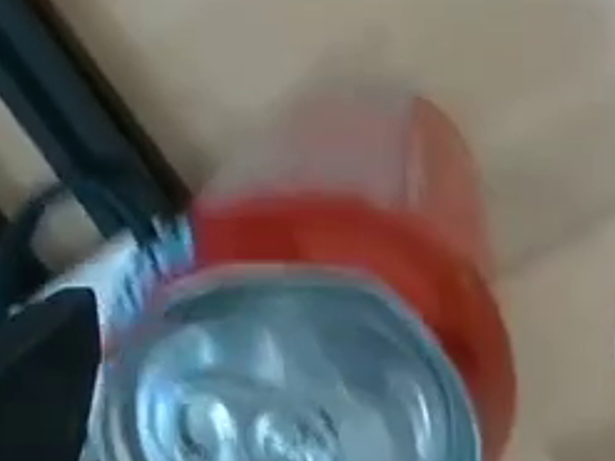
- How do the spot at pixel (287, 8) and the spot at pixel (43, 352) compare, which is closer to the camera?
- the spot at pixel (43, 352)
- Which is the far one, the spot at pixel (409, 21) or the spot at pixel (593, 429)?
- the spot at pixel (593, 429)
- Range to the spot at pixel (519, 200) (centimetres)? Roughly is fine. Spell it out.
- twenty-two centimetres
- Find the depth of the spot at pixel (509, 237). Give it in centimetres. Roughly is fine. Spell it out.
- twenty-three centimetres
- What's the distance between the spot at pixel (509, 237) and the spot at pixel (526, 90) (centimetres)? Roughly is fine. Spell it out.
- four centimetres
- At what distance from the camera does the spot at pixel (526, 90) appear (centimetres)? Roughly is fine. Spell it out.
- twenty-one centimetres
